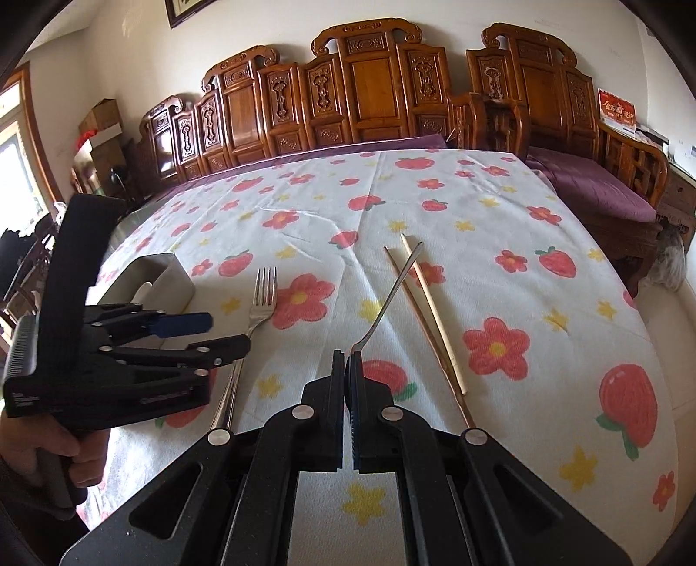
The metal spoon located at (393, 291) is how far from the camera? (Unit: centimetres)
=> That's 23.6 cm.
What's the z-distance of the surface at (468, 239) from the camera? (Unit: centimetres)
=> It's 27.2 cm away.
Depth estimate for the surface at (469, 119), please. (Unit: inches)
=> It's 24.9 in away.
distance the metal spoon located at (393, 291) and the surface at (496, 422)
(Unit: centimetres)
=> I'd say 14.1 cm.
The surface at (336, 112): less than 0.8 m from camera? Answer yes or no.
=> No
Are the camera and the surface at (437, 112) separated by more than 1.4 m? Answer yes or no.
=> No
